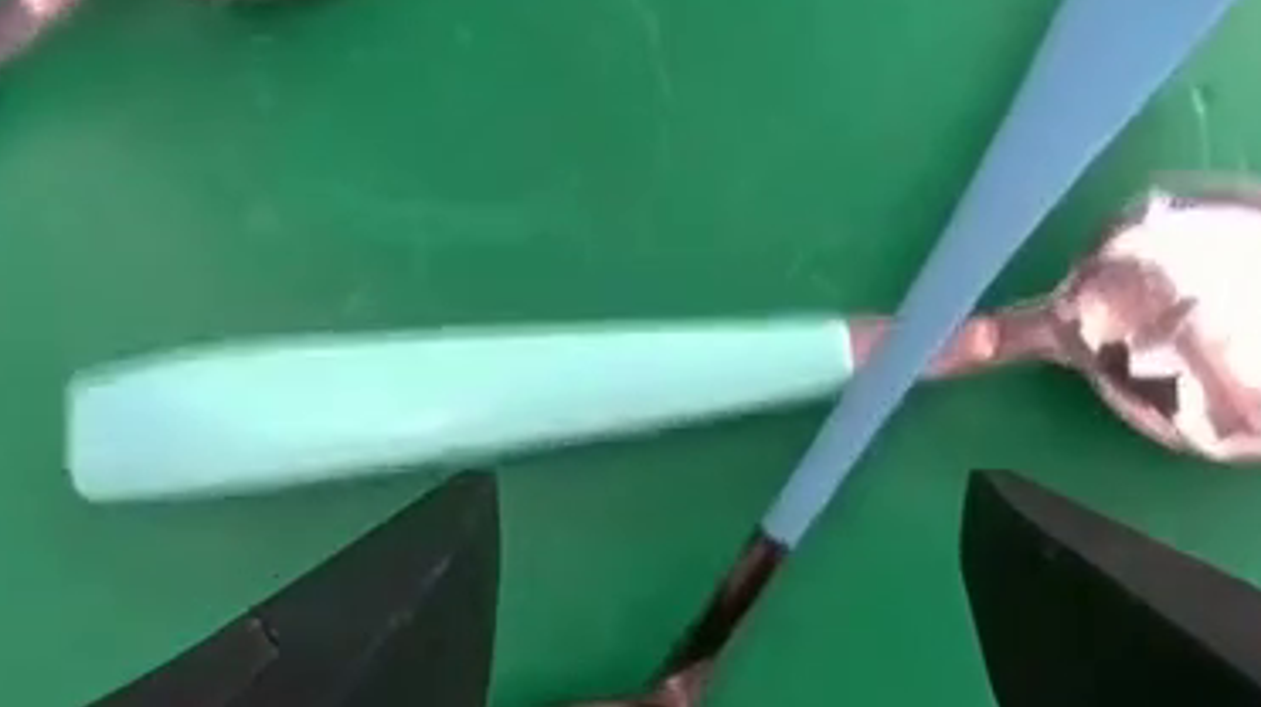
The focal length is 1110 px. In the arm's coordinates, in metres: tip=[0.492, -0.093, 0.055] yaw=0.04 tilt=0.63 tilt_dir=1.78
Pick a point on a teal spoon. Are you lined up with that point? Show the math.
Teal spoon: at (695, 382)
Going straight down, the gripper lands at: (769, 550)
Offset right in the image: about -0.009 m
Offset up in the image: about 0.021 m
Image right, in the arm's axes = (cos(yaw), sin(yaw)) = (cos(0.04), sin(0.04)) = (0.999, 0.040)
Image up, in the arm's axes = (-sin(yaw), cos(yaw)) = (-0.040, 0.999)
Move = offset right * image right + offset up * image up = -0.009 * (0.999, 0.040) + 0.021 * (-0.040, 0.999) = (-0.010, 0.021) m
New position = tip + move = (0.492, -0.093) + (-0.010, 0.021) = (0.482, -0.072) m
Length of the move = sqrt((-0.010)^2 + 0.021^2) = 0.023 m
Lined up (within 0.02 m)? 0.023 >= 0.02, so no
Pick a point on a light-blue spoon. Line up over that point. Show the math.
Light-blue spoon: at (1000, 181)
Going straight down, the gripper lands at: (769, 550)
Offset right in the image: about 0.033 m
Offset up in the image: about 0.049 m
Image right, in the arm's axes = (cos(yaw), sin(yaw)) = (cos(0.04), sin(0.04)) = (0.999, 0.040)
Image up, in the arm's axes = (-sin(yaw), cos(yaw)) = (-0.040, 0.999)
Move = offset right * image right + offset up * image up = 0.033 * (0.999, 0.040) + 0.049 * (-0.040, 0.999) = (0.031, 0.050) m
New position = tip + move = (0.492, -0.093) + (0.031, 0.050) = (0.523, -0.043) m
Length of the move = sqrt(0.031^2 + 0.050^2) = 0.059 m
Lined up before the move (within 0.02 m)? 0.059 >= 0.02, so no
